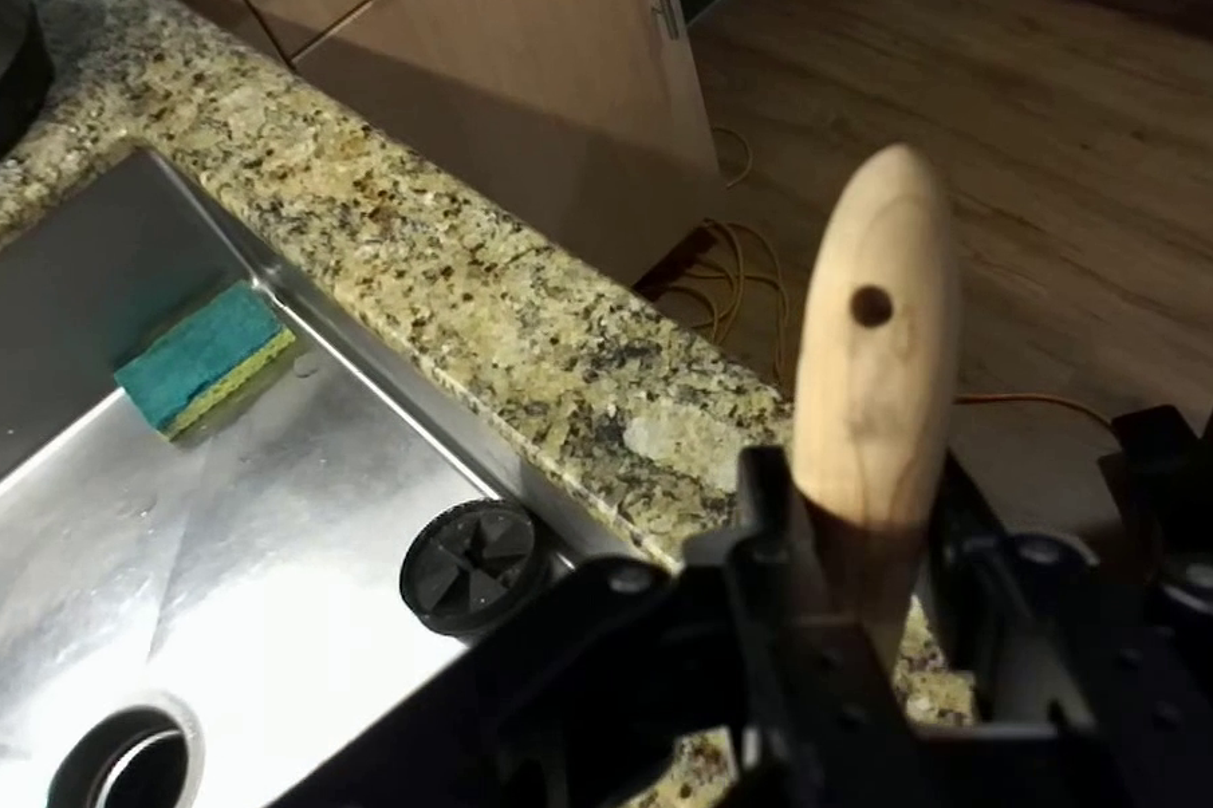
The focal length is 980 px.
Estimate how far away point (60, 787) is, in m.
0.570
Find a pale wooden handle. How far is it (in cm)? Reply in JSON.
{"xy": [879, 371], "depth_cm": 13.7}
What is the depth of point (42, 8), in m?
0.732
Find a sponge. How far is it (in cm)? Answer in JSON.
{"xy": [205, 354], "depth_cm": 69.4}
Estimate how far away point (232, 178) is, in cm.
57.2
